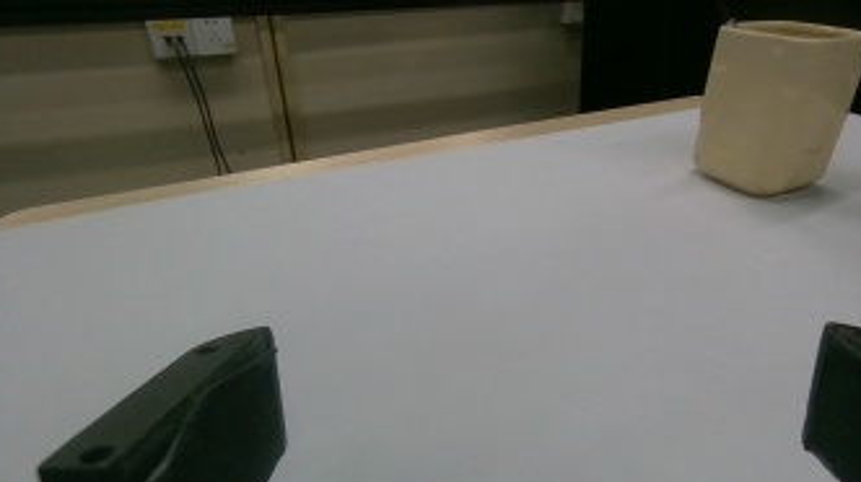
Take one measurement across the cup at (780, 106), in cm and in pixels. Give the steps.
Real size: about 9.5 cm
Endpoints: (707, 88), (841, 121)
Apparent size = sqrt((841 - 707)^2 + (121 - 88)^2) = 138 px
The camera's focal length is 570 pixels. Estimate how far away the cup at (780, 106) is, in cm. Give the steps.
Distance from the camera = focal length * real size / apparent size = 570 * 9.5 / 138 = 39.2 cm
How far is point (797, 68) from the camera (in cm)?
36.3
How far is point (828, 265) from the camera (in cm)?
33.4
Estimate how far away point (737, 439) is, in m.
0.22
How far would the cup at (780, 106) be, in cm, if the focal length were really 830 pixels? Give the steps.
Distance from the camera = focal length * real size / apparent size = 830 * 9.5 / 138 = 57.1 cm
